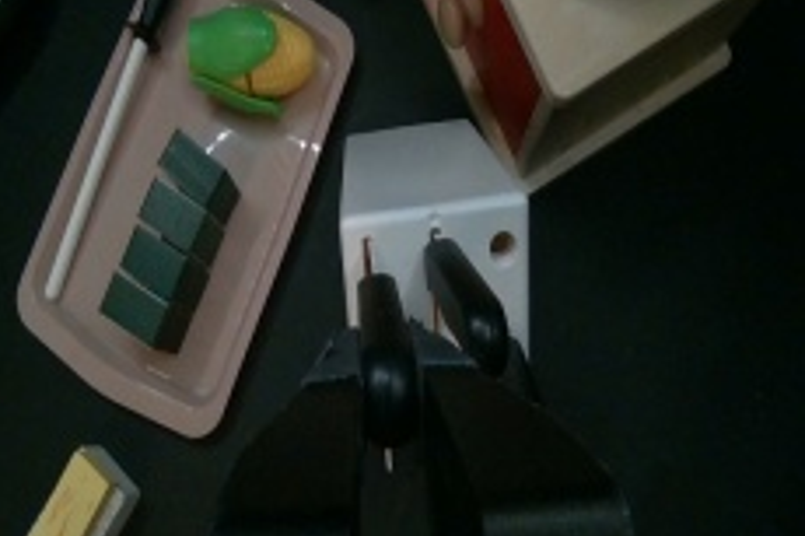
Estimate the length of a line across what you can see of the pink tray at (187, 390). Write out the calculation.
True size ≈ 15.0 cm
Edge pixels: (79, 147), (291, 229)
Size in the image = √((291 - 79)² + (229 - 147)²) = 227 px
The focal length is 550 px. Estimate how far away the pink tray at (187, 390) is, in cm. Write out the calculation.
Distance = focal length × true size / size in the image = 550 × 15.0 / 227 = 36.3 cm
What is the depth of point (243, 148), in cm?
35.6
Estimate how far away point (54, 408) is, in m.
0.346
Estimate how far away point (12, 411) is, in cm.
34.9
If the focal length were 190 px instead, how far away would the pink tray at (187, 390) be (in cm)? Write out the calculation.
Distance = focal length × true size / size in the image = 190 × 15.0 / 227 = 12.6 cm
